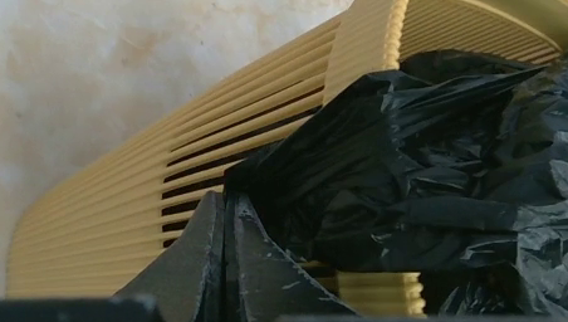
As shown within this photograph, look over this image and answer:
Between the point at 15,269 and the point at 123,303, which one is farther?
the point at 15,269

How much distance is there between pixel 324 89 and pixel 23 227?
24.8cm

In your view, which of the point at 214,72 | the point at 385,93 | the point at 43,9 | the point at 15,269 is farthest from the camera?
the point at 214,72

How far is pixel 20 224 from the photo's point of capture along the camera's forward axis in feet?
1.089

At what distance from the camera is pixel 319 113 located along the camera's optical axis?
5.87 inches

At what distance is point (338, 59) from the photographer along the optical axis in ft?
0.547

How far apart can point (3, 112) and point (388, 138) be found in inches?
11.76

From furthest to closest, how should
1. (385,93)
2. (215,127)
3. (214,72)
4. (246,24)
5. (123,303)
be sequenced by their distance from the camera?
1. (246,24)
2. (214,72)
3. (215,127)
4. (385,93)
5. (123,303)

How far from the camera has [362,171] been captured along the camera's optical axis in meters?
0.143

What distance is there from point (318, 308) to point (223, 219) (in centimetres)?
4.9

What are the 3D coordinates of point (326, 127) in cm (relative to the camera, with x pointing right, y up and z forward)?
(1.1, 0.9, 14.8)

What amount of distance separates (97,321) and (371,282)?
0.113 meters

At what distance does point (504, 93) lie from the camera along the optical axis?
0.176m

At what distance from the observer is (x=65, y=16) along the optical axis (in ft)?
1.291

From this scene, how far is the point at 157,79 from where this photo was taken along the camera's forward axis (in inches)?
17.51

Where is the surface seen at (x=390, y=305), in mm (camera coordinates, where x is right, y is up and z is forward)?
(25, -34, 134)

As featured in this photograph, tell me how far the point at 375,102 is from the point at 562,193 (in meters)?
0.059

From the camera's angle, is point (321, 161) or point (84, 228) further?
point (84, 228)

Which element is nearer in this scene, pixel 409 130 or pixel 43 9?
pixel 409 130

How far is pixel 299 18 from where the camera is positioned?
60.3 centimetres

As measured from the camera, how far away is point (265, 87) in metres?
0.188

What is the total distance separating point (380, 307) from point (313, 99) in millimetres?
65

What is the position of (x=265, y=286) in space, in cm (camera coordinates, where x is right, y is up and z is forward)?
(-0.3, -2.0, 8.6)
